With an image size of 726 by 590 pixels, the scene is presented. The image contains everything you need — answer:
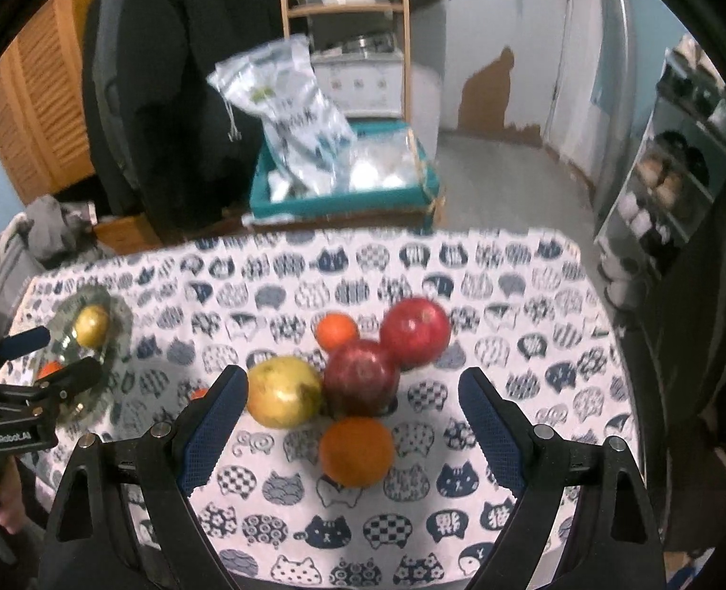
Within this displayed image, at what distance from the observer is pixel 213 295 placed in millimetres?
344

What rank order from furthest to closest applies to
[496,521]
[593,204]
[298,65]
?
[593,204] > [298,65] > [496,521]

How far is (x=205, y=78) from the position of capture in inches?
16.01

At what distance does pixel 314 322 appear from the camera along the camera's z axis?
33.3 cm

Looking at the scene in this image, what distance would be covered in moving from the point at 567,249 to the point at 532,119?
4.973 ft

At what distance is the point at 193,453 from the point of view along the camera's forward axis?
0.062 meters

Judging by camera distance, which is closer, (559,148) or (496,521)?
(496,521)

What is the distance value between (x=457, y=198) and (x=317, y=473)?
106.8 cm

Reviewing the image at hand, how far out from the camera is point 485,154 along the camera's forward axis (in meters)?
1.291

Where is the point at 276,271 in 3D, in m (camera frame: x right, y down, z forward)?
(-0.110, -0.029, 0.361)

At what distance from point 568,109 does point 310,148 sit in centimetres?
157.1

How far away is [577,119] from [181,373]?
189.8 centimetres

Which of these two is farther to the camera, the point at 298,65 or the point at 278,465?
the point at 298,65

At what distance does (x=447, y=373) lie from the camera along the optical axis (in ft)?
0.963

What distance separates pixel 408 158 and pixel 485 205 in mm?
684

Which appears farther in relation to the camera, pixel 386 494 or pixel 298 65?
pixel 298 65

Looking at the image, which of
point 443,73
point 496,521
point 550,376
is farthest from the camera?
point 443,73

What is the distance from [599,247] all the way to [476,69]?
3.461 ft

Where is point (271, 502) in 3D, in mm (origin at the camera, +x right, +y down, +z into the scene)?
(-82, 190, 209)

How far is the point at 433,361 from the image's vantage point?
27.7 centimetres

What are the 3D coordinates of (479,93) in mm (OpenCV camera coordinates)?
(633, -1075, 1204)

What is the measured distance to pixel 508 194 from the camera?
108.4cm

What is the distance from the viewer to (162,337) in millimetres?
292
